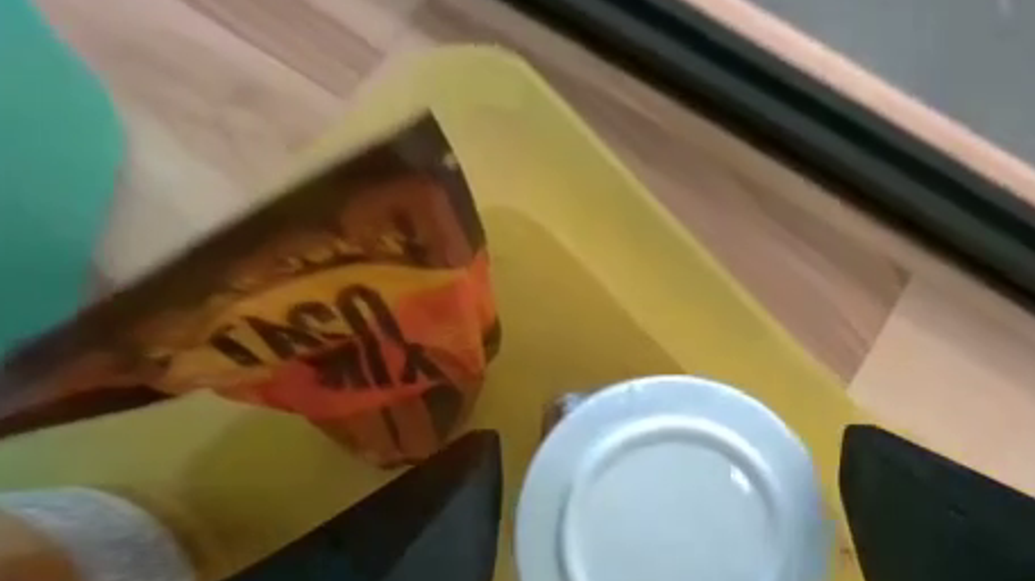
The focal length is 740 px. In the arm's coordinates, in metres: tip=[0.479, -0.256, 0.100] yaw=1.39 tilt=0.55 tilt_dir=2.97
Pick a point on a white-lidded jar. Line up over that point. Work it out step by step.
White-lidded jar: at (672, 534)
Where the gripper would land: (691, 468)
Gap right in the image ≈ -0.002 m
Gap up in the image ≈ -0.009 m
Image right, in the arm's axes = (cos(yaw), sin(yaw)) = (cos(1.39), sin(1.39)) = (0.180, 0.984)
Image up, in the arm's axes = (-sin(yaw), cos(yaw)) = (-0.984, 0.180)
Move = gap right × image right + gap up × image up = -0.002 × (0.180, 0.984) + (-0.009) × (-0.984, 0.180) = (0.008, -0.004) m
Target = tip + move = (0.479, -0.256) + (0.008, -0.004) = (0.487, -0.260) m
Distance to move = √(0.008² + (-0.004)²) = 0.009 m
Lined up to begin with (within 0.02 m)? 0.009 < 0.02, so yes
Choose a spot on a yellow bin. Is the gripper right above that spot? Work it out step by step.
Yellow bin: at (577, 257)
Where the gripper would land: (691, 468)
Gap right in the image ≈ -0.024 m
Gap up in the image ≈ 0.064 m
Image right, in the arm's axes = (cos(yaw), sin(yaw)) = (cos(1.39), sin(1.39)) = (0.180, 0.984)
Image up, in the arm's axes = (-sin(yaw), cos(yaw)) = (-0.984, 0.180)
Move = gap right × image right + gap up × image up = -0.024 × (0.180, 0.984) + 0.064 × (-0.984, 0.180) = (-0.067, -0.012) m
Target = tip + move = (0.479, -0.256) + (-0.067, -0.012) = (0.412, -0.268) m
Distance to move = √((-0.067)² + (-0.012)²) = 0.068 m
Lined up (within 0.02 m)? 0.068 ≥ 0.02, so no
